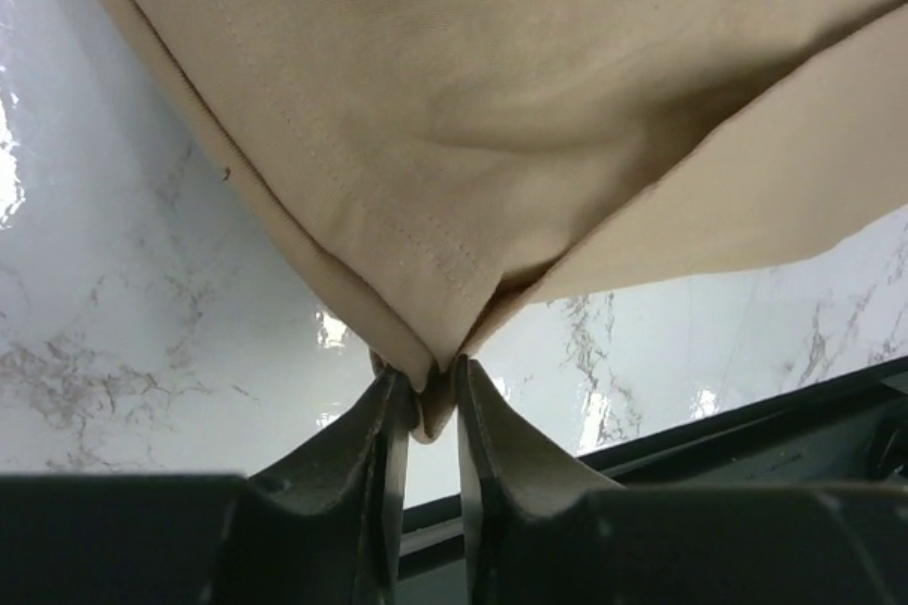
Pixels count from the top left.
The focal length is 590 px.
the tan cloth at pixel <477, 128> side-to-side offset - right 1.3 cm
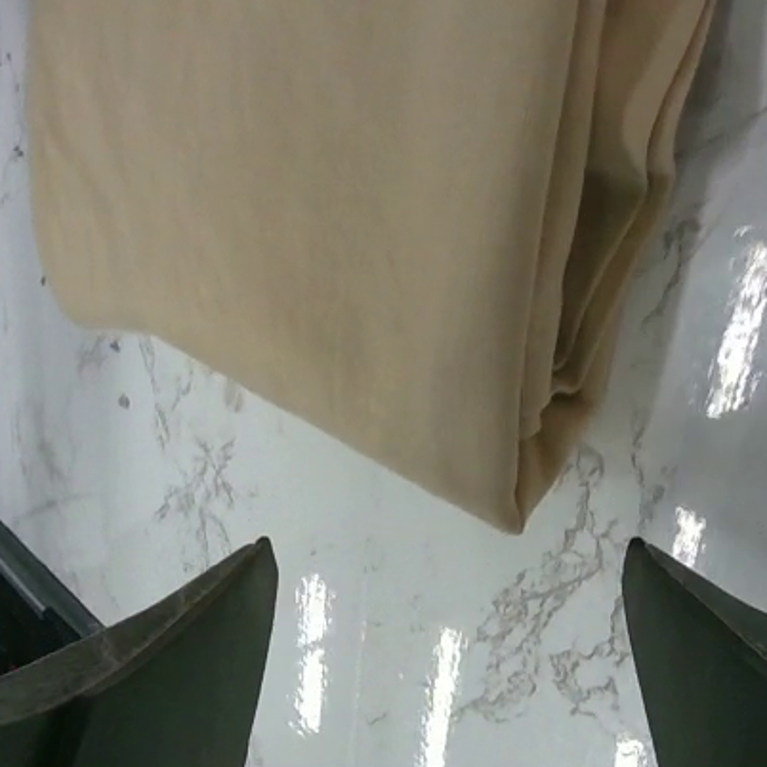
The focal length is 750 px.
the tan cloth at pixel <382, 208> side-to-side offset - left 1.4 cm
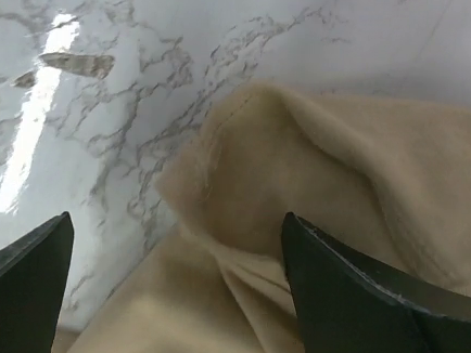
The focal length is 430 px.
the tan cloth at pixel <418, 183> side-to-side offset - right 8.0 cm
